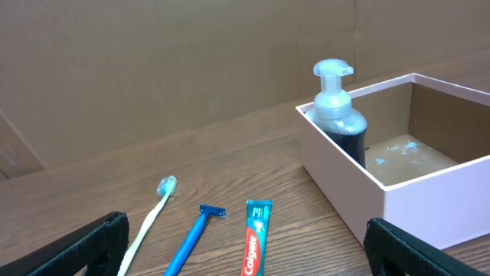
- If the teal toothpaste tube and the bottle at x=338, y=119 were swept rightward together in the camera's view, which of the teal toothpaste tube or the bottle at x=338, y=119 would be at the back, liable to be bumped from behind?
- The teal toothpaste tube
- If the teal toothpaste tube is struck on the side facing away from the bottle at x=338, y=119, which way does it get knocked from the camera's view, right or left?
- Right
- Say someone nudges the box at x=421, y=187 straight toward the middle of the picture. Would it slide right or left?
- Left
- If the left and right halves of the photo were swapped, would the part of the box at x=421, y=187 end up in the left half?
- Yes
